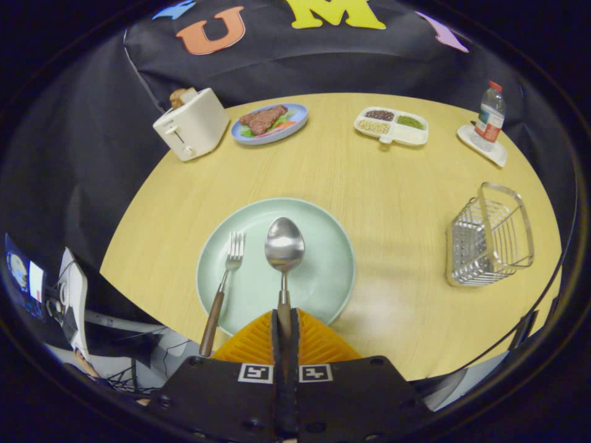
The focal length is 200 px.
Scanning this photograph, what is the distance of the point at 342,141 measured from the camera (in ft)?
1.226

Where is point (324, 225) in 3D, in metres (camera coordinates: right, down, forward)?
(0.038, 0.006, 0.255)

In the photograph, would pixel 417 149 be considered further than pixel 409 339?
Yes

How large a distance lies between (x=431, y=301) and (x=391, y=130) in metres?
0.372

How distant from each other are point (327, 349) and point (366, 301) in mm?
138

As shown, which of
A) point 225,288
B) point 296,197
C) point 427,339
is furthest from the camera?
point 296,197

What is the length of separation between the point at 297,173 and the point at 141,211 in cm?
43.0

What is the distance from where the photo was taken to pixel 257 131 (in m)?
0.428

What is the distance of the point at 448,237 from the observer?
0.205 m

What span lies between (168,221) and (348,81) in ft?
2.687

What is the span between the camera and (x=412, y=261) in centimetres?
21.3

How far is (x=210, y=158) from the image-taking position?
45.5 centimetres

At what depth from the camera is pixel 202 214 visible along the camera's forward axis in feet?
1.128

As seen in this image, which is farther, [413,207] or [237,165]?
[237,165]

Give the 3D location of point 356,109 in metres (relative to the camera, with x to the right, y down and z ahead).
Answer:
(0.170, -0.356, 0.447)

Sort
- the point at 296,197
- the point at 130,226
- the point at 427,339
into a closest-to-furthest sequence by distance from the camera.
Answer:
1. the point at 427,339
2. the point at 296,197
3. the point at 130,226

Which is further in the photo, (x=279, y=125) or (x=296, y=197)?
(x=279, y=125)

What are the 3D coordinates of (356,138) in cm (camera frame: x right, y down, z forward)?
(13.0, -20.3, 37.2)

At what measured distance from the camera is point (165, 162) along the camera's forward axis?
543mm

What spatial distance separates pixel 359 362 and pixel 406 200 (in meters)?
0.271

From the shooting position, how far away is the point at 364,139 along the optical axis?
36.5cm

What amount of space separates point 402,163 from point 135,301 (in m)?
0.594

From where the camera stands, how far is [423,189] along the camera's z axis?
10.61 inches
